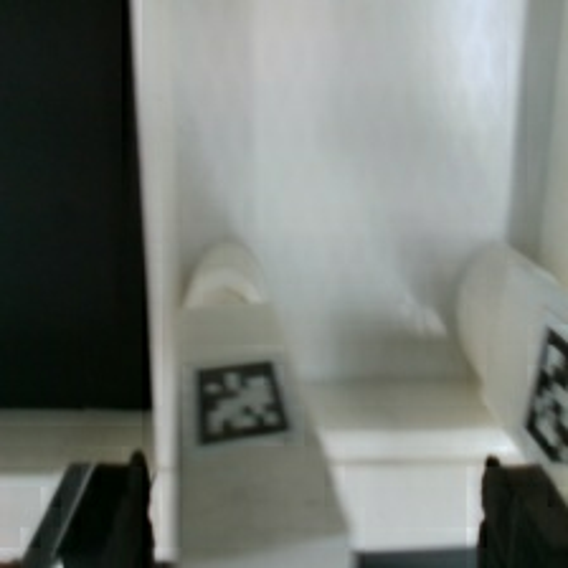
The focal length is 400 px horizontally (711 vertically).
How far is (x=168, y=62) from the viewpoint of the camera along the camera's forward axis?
14.4 centimetres

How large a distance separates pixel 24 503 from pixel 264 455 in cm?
11.0

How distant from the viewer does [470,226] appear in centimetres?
16.9

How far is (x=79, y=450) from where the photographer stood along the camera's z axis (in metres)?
0.153

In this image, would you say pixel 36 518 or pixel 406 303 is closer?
pixel 36 518

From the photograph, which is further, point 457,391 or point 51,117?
point 457,391

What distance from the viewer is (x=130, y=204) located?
15.8cm

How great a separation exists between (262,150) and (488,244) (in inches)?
3.86

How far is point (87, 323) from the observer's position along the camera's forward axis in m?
0.164

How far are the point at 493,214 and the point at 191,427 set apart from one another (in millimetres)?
140

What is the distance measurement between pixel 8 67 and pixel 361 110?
132mm

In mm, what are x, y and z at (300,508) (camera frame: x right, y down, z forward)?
(2, 23, 73)

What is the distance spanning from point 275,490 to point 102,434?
111mm

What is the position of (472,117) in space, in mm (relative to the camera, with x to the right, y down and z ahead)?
(75, -37, 163)

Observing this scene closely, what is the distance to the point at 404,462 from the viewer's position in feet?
0.503

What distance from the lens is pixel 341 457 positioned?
151 millimetres

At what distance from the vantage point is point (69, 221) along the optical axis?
15.7cm

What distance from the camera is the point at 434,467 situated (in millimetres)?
155

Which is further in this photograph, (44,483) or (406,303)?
(406,303)

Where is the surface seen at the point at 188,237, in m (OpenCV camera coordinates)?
(-0.040, -0.010, 0.160)

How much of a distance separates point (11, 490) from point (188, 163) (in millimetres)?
91
